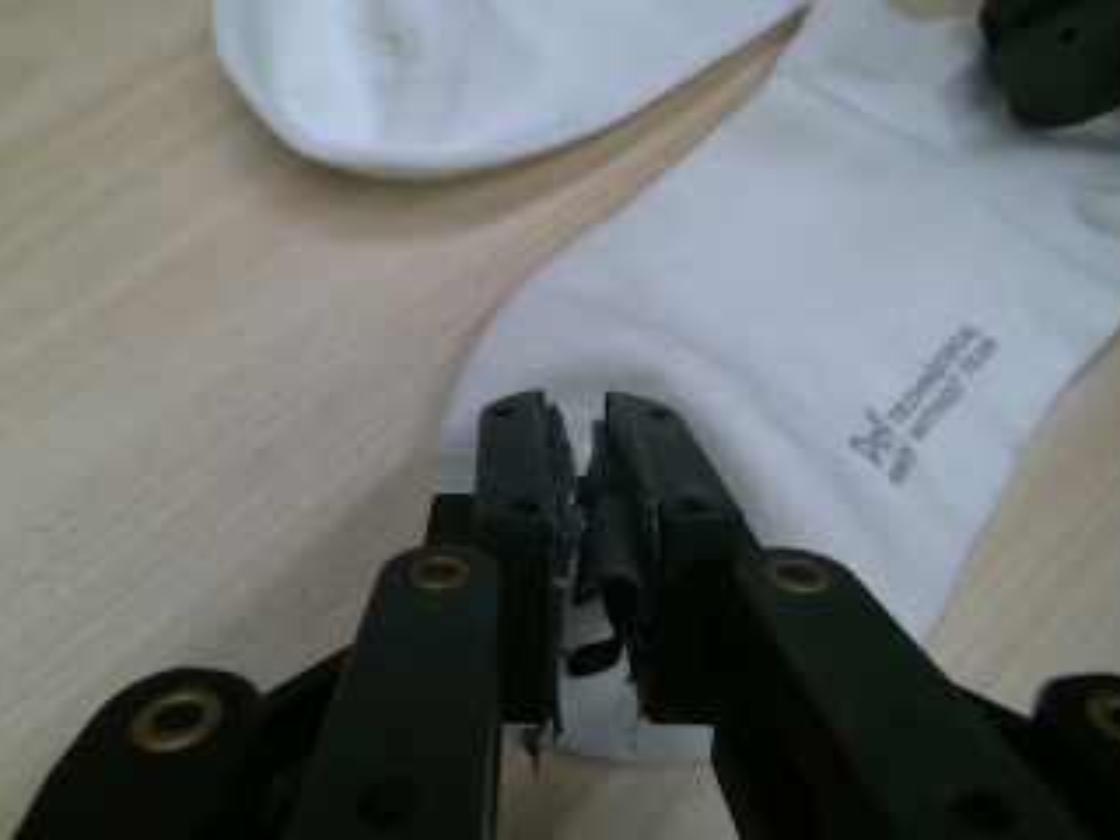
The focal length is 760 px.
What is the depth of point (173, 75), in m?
0.141
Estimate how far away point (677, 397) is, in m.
0.116
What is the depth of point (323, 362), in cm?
12.3
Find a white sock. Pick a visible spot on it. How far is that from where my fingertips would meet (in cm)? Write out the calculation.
Where the fingertips would meet: at (576, 470), depth: about 11.4 cm
White sock: at (859, 288), depth: about 14.3 cm
Forward = object depth - fingertip depth = 14.3 - 11.4 = 2.9 cm
Right of the fingertips: about 5.6 cm
Down from the fingertips: about -3.2 cm
Distance = sqrt(forward^2 + right^2 + down^2) = sqrt(2.9^2 + 5.6^2 + (-3.2)^2) = 7.1 cm
